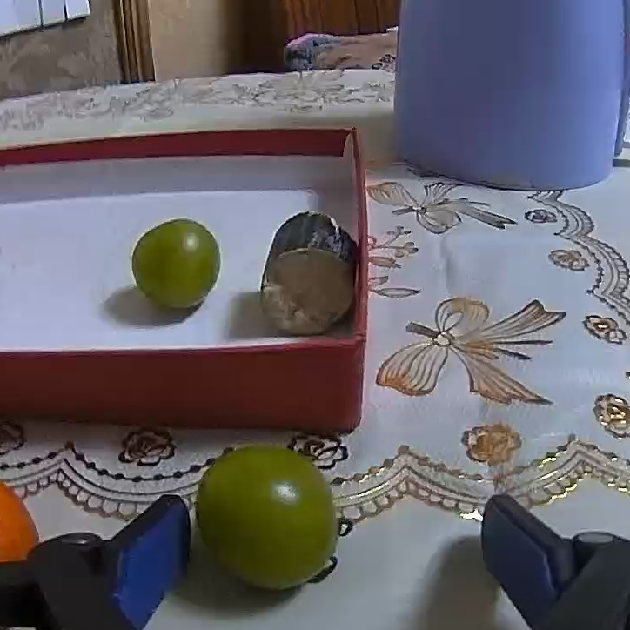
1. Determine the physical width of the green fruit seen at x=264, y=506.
3.0 cm
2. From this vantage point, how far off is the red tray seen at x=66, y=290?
26.9 cm
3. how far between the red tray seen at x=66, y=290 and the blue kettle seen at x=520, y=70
26.6 cm
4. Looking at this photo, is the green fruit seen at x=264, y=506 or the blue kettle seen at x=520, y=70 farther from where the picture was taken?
the blue kettle
